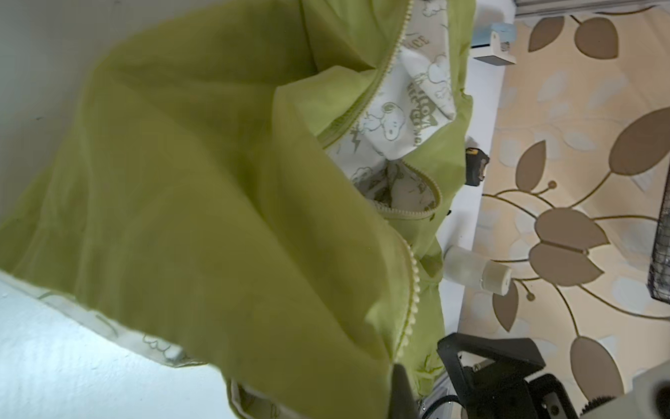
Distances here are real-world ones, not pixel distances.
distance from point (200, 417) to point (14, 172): 21.4 cm
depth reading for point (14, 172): 19.5 cm
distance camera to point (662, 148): 52.8 cm
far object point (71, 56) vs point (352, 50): point (352, 50)
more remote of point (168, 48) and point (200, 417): point (200, 417)
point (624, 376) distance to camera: 56.8 cm
